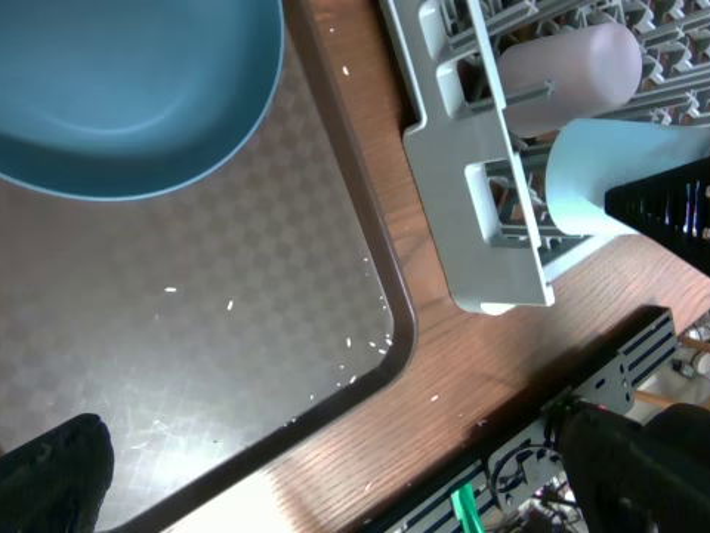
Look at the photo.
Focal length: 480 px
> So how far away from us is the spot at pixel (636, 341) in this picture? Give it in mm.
Approx. 530 mm
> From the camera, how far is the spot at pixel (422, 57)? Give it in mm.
Approx. 335 mm
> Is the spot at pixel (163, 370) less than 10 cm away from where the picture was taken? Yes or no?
No
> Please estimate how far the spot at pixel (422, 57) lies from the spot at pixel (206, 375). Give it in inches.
Approx. 10.5 in
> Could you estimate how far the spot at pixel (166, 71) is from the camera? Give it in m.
Approx. 0.296 m
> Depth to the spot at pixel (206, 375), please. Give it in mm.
Approx. 326 mm
